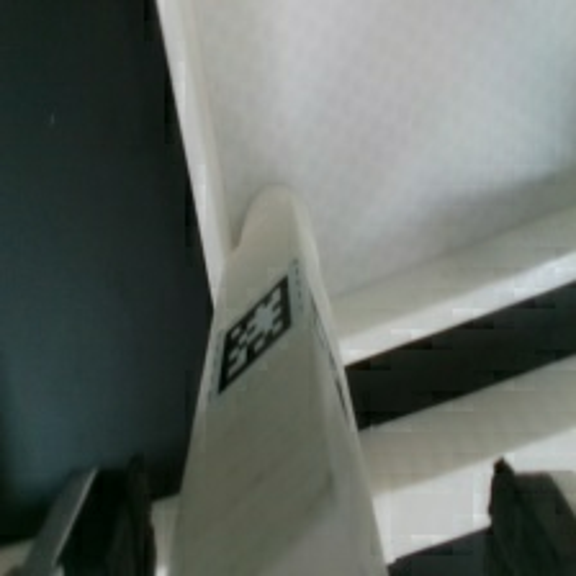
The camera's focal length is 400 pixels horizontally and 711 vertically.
Comparing the spot at pixel 68,451 and the spot at pixel 237,435, the smaller distance from the camera belongs to the spot at pixel 237,435.
The spot at pixel 16,176 is at a depth of 17.3 centimetres.
In this image, the depth of the spot at pixel 441,34 is roughly 16.6 centimetres.
The distance from the camera to the spot at pixel 99,153 is 17.3 centimetres.
From where the picture was taken, the spot at pixel 75,459 is about 20.1 centimetres away.
The distance from the spot at pixel 99,153 to the spot at pixel 19,291 is 5.4 centimetres.
The z-distance from the camera to the spot at pixel 19,291 is 18.3 centimetres.
